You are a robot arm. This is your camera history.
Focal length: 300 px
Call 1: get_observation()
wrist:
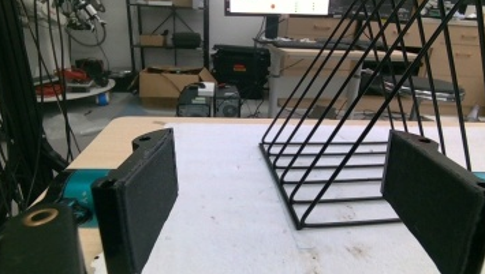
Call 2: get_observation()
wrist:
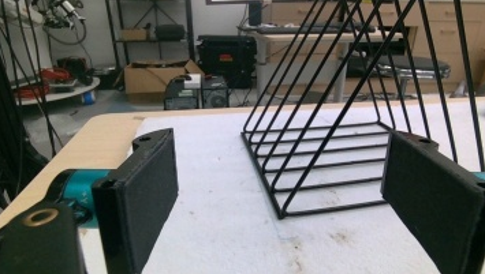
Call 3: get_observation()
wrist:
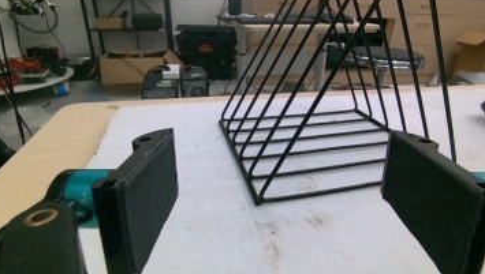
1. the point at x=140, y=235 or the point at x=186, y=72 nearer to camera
The point at x=140, y=235 is nearer the lens.
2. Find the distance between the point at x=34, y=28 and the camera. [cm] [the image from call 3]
The point at x=34, y=28 sits about 277.9 centimetres away.
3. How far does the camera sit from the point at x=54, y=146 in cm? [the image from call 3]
34.6 centimetres from the camera.
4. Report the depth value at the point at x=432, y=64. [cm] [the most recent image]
About 283.0 centimetres.
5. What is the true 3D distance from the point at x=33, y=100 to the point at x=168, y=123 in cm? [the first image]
Best guess: 85.1 centimetres.
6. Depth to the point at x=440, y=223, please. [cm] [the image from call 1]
Its depth is about 7.6 centimetres.
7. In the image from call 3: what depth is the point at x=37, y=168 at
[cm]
Depth: 30.5 centimetres.
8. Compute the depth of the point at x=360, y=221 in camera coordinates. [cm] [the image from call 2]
It's roughly 22.5 centimetres from the lens.
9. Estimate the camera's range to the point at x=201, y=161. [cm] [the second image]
Its depth is about 31.5 centimetres.
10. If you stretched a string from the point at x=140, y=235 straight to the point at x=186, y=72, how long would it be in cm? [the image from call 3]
My estimate is 179.5 centimetres.
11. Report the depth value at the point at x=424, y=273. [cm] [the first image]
Somewhere near 19.9 centimetres.
